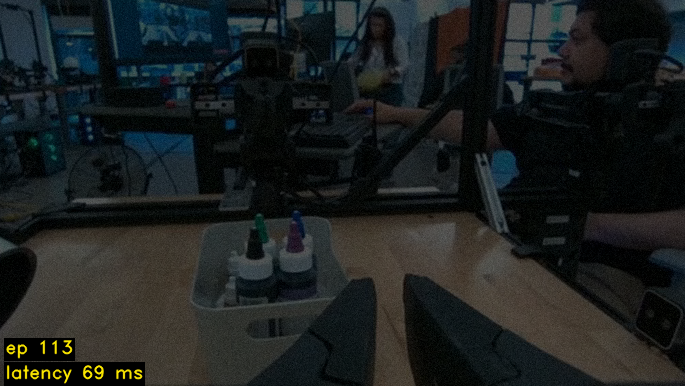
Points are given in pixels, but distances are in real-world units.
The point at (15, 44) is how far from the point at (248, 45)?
About 503.2cm.
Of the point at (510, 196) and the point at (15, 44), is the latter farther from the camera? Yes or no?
Yes.
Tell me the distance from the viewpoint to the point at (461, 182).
About 82.3cm.
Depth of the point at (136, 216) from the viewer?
About 74.3cm.
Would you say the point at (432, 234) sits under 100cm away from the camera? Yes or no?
Yes.
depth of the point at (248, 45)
About 58.4cm.
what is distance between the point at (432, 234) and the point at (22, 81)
About 473.3cm.
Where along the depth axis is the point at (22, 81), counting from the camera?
About 410.9cm.
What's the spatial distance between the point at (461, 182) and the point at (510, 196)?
About 10.8cm.
